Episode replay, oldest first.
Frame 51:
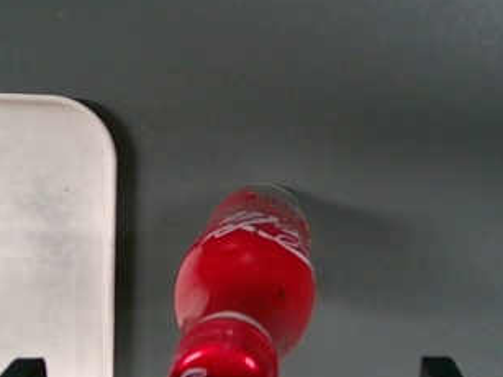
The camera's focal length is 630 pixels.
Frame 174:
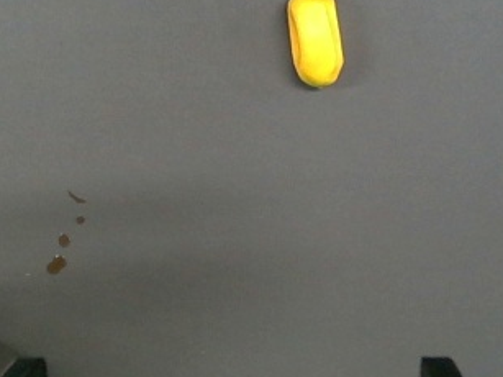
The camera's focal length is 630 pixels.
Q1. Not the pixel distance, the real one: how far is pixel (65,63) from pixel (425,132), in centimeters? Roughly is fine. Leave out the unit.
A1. 33

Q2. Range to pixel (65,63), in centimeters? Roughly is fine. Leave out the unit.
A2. 57

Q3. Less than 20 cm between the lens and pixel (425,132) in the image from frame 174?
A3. No

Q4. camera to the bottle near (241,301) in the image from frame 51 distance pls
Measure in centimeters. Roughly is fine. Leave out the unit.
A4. 20

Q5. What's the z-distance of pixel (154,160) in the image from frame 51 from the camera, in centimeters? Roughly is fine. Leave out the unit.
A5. 34

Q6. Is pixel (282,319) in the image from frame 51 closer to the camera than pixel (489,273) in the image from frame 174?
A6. Yes

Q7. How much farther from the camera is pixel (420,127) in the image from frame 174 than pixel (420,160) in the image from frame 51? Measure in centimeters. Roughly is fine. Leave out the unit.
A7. 24

